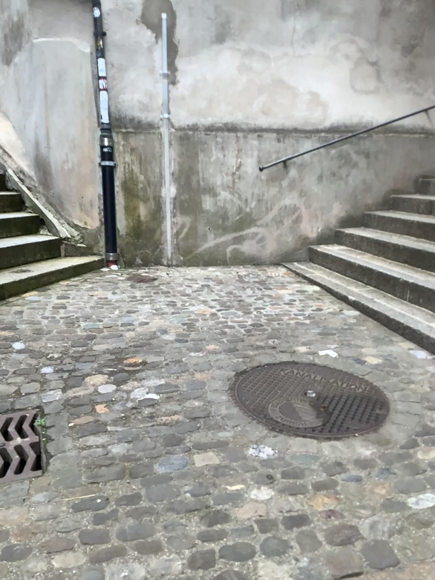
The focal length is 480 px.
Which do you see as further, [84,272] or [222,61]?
[222,61]

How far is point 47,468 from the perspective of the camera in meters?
1.68

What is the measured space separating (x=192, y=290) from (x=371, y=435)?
86.2 inches

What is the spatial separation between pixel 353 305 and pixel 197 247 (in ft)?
6.00

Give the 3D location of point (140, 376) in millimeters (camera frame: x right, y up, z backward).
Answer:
(-377, -458, -2373)

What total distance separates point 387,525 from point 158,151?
12.7ft

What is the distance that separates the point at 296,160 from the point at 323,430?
3.45m

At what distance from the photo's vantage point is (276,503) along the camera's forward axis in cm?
150

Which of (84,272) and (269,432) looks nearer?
(269,432)

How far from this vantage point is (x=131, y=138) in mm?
4512

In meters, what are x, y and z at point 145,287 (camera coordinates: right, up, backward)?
(-0.58, -0.03, -3.87)

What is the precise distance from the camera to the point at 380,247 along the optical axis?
430 centimetres

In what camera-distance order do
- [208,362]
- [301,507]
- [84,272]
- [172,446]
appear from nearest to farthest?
[301,507] < [172,446] < [208,362] < [84,272]

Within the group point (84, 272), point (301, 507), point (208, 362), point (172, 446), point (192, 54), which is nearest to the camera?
point (301, 507)

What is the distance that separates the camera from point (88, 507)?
58.0 inches

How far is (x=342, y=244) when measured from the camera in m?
4.75

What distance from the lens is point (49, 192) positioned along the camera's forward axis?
460cm

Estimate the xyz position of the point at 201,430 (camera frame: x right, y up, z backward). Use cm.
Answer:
(-6, -59, -191)

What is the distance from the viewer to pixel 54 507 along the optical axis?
4.84ft

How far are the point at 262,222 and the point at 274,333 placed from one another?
82.5 inches

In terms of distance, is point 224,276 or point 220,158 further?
point 220,158

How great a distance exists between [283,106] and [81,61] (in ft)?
6.39

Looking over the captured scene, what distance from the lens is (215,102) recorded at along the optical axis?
463cm
